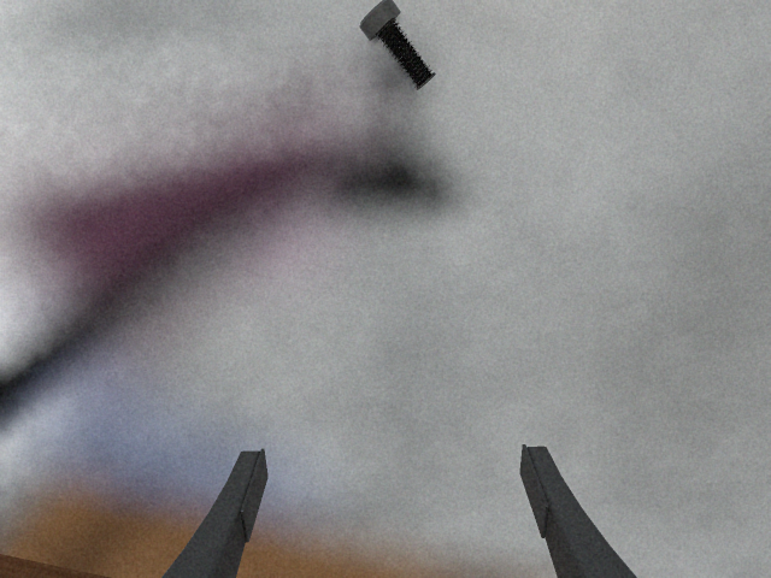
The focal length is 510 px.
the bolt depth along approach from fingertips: 0.11 metres
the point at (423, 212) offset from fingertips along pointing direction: 0.12 metres
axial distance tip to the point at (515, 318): 0.12 metres
